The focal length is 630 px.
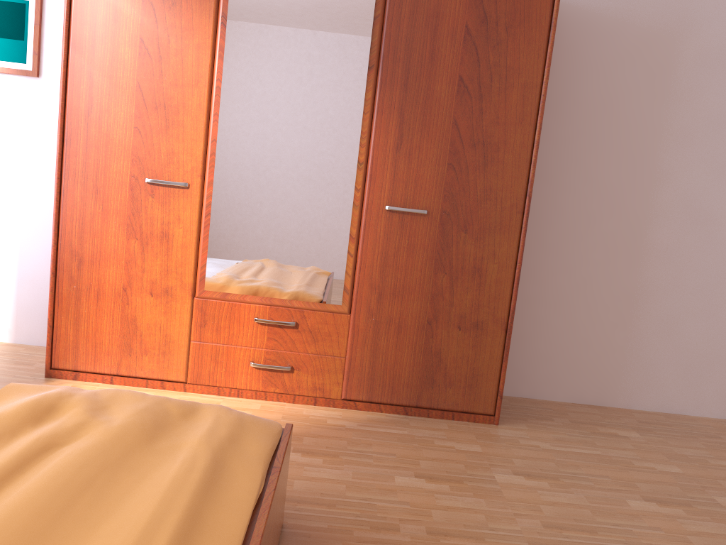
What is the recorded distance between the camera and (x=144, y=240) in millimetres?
2691

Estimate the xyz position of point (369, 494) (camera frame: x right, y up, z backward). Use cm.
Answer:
(2, -71, -202)

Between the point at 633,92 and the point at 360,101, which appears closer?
the point at 360,101

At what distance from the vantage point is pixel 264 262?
2.70 m

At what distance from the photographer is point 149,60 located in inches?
102

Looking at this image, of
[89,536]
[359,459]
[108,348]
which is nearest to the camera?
[89,536]

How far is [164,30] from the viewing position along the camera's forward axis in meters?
2.59

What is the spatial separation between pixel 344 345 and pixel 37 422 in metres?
1.46

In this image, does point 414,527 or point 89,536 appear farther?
point 414,527

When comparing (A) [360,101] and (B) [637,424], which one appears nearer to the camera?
(A) [360,101]

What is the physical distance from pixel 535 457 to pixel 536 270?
1.04 meters

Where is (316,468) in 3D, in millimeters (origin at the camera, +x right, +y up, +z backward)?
(-160, -674, -2169)

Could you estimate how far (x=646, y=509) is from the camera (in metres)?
2.14

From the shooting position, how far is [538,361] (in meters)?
3.25

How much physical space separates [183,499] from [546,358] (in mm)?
2422

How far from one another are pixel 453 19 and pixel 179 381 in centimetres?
194

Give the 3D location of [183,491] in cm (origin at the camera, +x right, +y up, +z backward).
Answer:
(-35, -43, -123)

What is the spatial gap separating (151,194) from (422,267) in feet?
3.93

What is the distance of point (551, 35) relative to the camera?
8.55ft

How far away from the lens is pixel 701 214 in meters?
3.17

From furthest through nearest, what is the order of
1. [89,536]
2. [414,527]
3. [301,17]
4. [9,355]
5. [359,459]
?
1. [9,355]
2. [301,17]
3. [359,459]
4. [414,527]
5. [89,536]

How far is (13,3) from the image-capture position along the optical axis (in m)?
2.99

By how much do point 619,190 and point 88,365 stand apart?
265 centimetres
